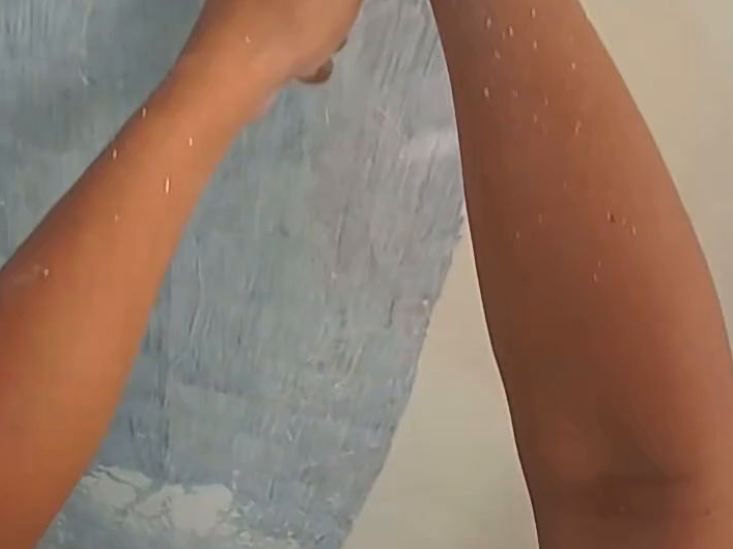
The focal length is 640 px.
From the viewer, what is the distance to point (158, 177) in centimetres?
22.6

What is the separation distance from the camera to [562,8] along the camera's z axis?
22.0 centimetres

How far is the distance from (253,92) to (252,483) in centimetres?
56.2

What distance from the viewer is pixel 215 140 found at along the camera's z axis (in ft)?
0.781

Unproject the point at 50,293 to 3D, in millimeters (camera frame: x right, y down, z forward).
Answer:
(-112, 9, 208)

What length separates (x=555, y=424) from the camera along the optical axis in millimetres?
221

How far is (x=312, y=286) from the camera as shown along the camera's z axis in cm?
52.0

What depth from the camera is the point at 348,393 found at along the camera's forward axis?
585mm

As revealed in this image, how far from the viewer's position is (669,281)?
0.650 feet

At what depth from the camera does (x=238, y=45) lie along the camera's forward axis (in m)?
0.237

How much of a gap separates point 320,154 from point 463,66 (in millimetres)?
228

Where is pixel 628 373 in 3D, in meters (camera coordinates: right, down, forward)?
(0.087, 0.034, 0.199)

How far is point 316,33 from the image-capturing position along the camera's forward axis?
250mm

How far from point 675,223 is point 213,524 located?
72.1 cm

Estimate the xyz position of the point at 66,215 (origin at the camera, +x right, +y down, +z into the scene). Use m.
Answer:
(-0.112, -0.021, 0.220)
